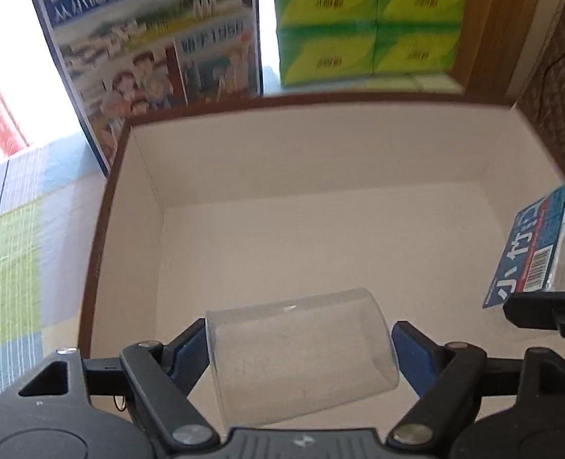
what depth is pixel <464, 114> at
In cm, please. It's 29.8 cm away.
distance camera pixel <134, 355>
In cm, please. About 9.3 cm from the camera.
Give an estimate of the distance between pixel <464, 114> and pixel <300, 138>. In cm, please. I get 14.8 cm.
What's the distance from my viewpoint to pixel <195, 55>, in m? Depth: 0.364 m.
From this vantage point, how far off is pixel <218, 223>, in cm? Somewhere near 35.1 cm.
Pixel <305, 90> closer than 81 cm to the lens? Yep
